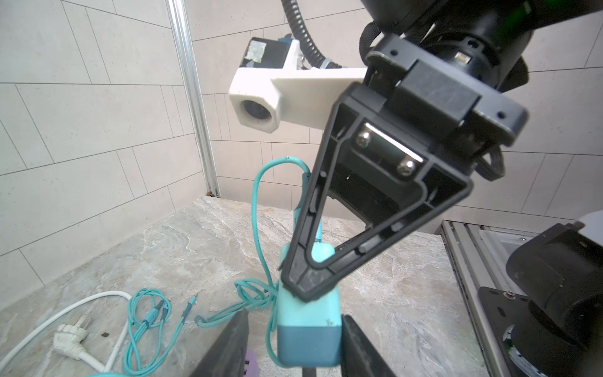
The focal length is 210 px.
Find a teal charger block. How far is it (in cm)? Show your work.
Position in the image: (308, 322)
Opposite edges: (277, 324), (341, 324)
Apparent size = 341 - 277 = 64 px
Physical size ≈ 2.7 cm
Distance from the camera = focal length × physical size / apparent size = 210 × 2.7 / 64 = 8.9 cm
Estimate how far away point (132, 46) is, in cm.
51.0
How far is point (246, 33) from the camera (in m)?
0.546
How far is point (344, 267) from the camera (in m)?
0.088
